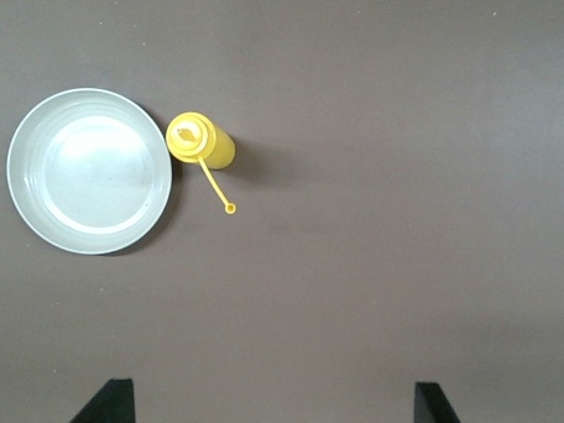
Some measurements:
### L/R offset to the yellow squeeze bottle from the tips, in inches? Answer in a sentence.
Relative to the jaws, the side-to-side position of the yellow squeeze bottle is 3.6 inches to the left.

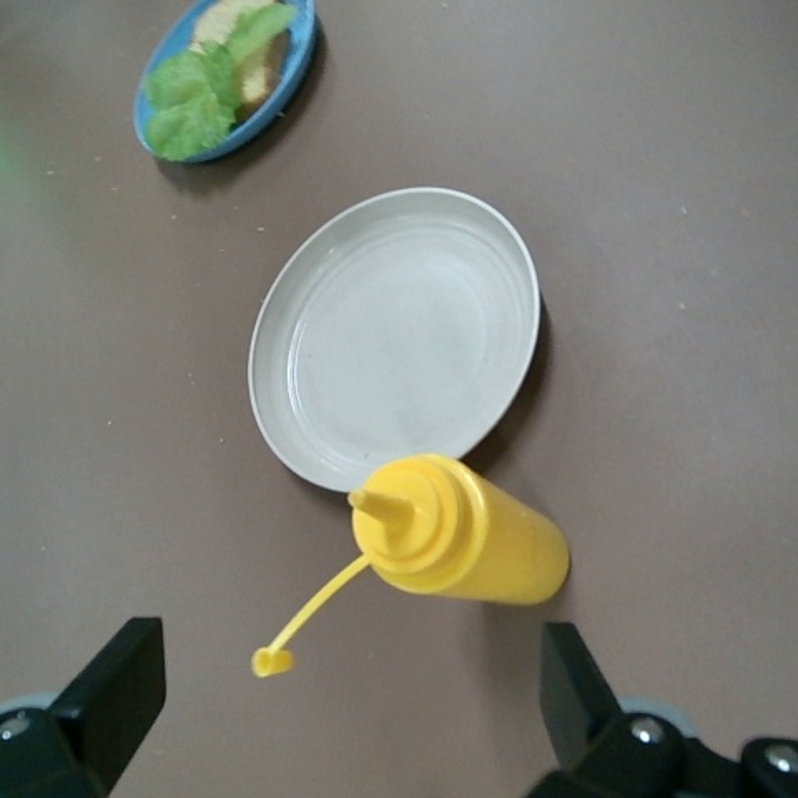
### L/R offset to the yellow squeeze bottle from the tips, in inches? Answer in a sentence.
Relative to the jaws, the side-to-side position of the yellow squeeze bottle is 0.9 inches to the right.

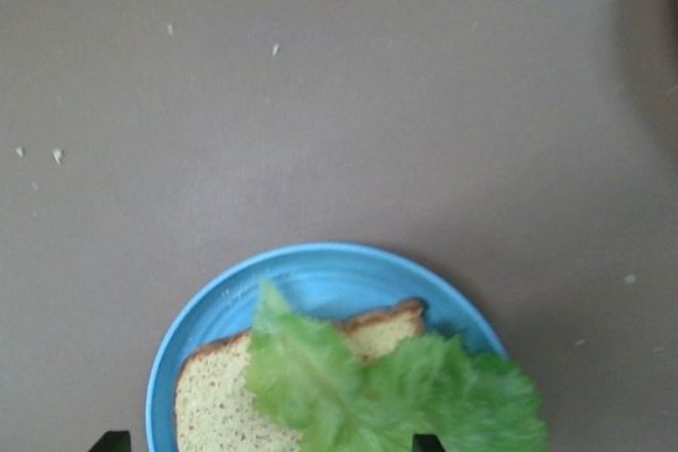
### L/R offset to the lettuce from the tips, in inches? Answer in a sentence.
Relative to the jaws, the side-to-side position of the lettuce is 1.4 inches to the right.

